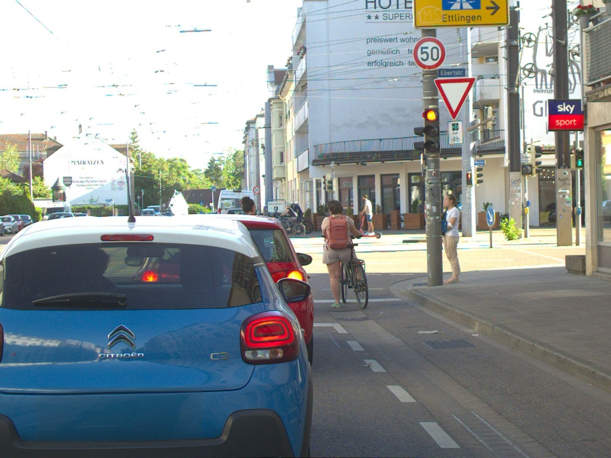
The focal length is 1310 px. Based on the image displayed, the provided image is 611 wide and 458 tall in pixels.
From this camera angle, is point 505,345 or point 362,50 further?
point 362,50

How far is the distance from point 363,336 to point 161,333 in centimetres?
1051

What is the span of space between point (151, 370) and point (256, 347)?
462mm

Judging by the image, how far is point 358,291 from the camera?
70.1 feet

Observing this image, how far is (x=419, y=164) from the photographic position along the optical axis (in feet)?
231

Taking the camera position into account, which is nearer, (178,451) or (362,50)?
(178,451)

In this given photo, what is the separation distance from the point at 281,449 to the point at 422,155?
6112 cm

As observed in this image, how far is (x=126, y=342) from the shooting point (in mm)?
5465

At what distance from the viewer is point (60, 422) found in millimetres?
5494

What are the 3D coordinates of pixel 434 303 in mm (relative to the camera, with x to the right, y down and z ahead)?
(2012, 1150, 20328)

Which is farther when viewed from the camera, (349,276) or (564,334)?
(349,276)

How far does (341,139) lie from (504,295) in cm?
5478

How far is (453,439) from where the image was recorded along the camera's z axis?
875cm

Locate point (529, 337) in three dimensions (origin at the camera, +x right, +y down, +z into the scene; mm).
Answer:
(2403, 1157, 14022)

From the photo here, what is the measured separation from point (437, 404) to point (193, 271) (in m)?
5.08

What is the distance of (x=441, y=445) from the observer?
8.53m

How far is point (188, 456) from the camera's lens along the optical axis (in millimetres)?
5528

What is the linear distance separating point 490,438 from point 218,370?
12.3 ft

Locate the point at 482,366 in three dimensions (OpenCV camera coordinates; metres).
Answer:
(1.69, 1.30, 12.50)

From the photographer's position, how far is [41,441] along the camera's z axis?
549 cm

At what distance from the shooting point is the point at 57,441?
218 inches

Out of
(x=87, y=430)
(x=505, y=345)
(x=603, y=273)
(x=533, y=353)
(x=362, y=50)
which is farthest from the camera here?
(x=362, y=50)

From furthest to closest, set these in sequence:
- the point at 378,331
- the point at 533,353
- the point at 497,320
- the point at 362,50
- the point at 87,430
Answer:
the point at 362,50
the point at 378,331
the point at 497,320
the point at 533,353
the point at 87,430
